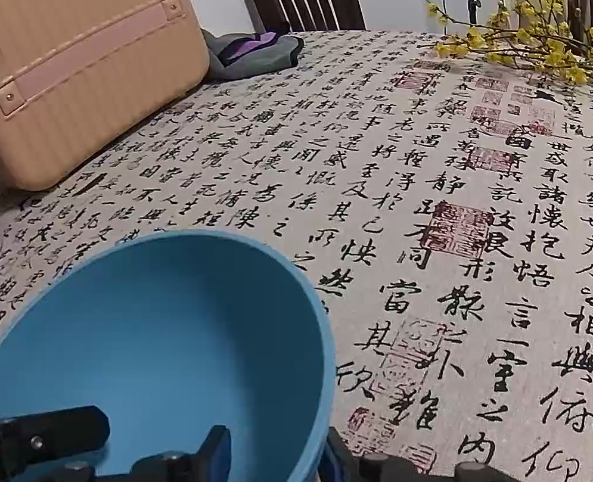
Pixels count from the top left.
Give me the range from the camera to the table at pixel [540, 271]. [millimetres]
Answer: 230
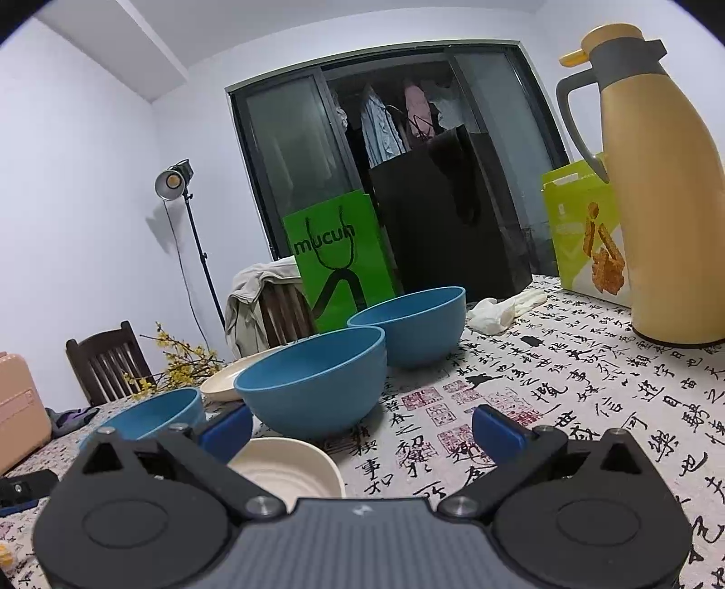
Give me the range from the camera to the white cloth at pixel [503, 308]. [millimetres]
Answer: 435
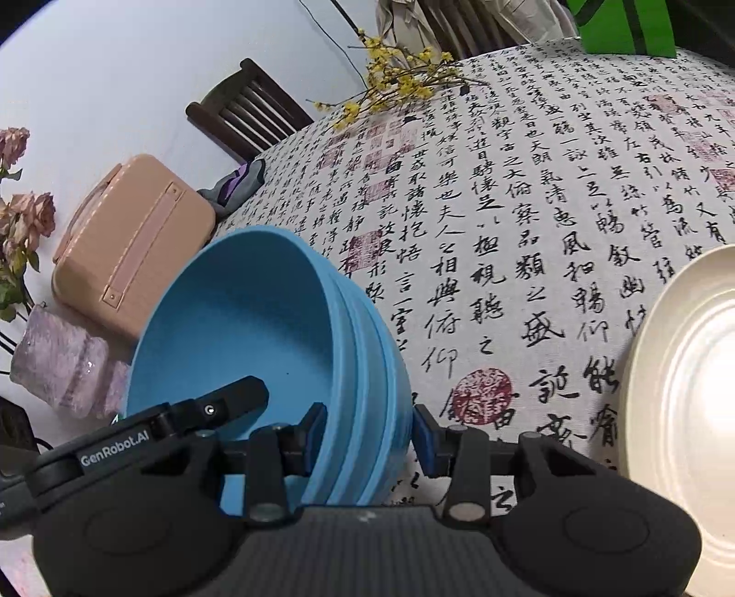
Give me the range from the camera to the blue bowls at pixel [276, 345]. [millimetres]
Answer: 182
